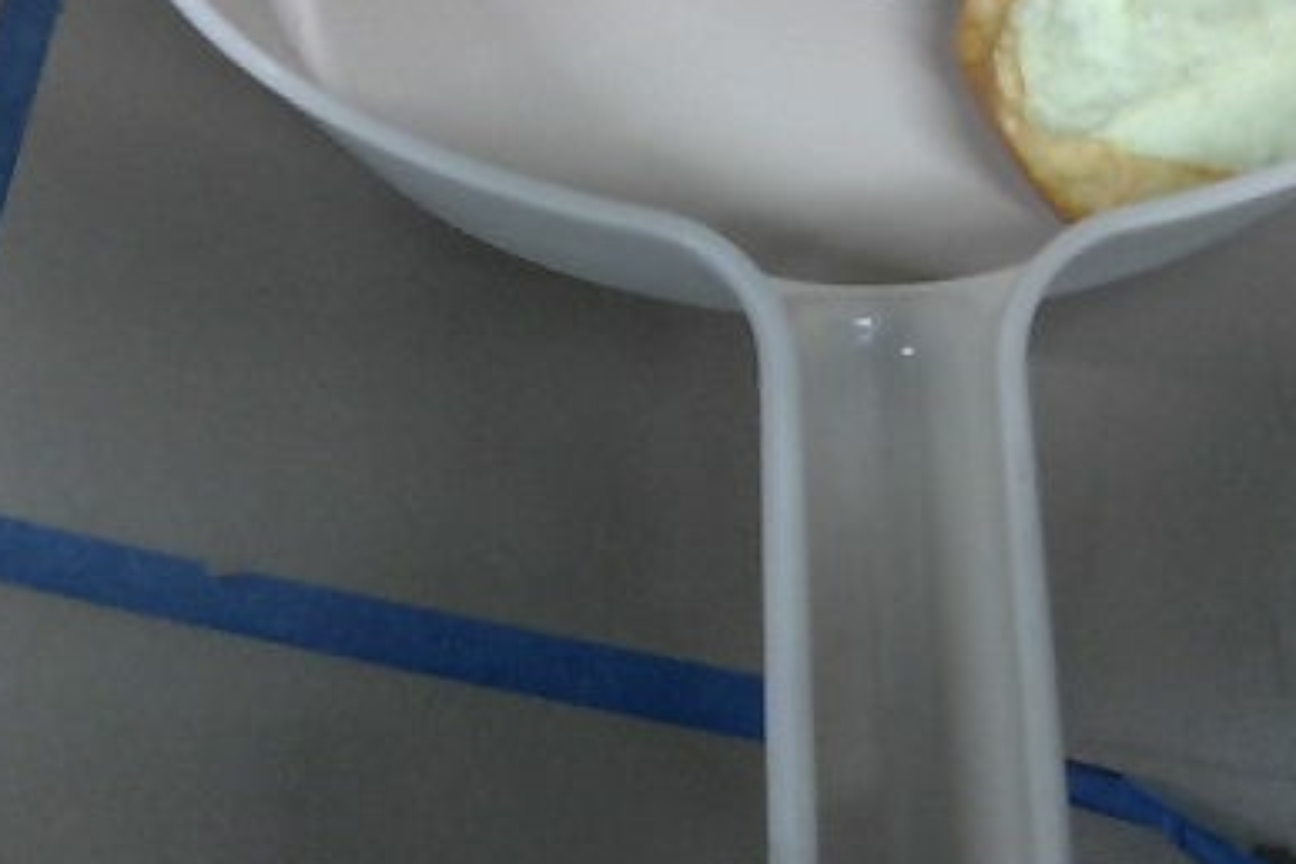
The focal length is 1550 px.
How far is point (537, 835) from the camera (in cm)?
24.3
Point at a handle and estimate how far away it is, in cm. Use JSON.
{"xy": [909, 674], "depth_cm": 16.5}
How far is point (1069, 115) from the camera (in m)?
0.23
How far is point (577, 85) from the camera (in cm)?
23.9
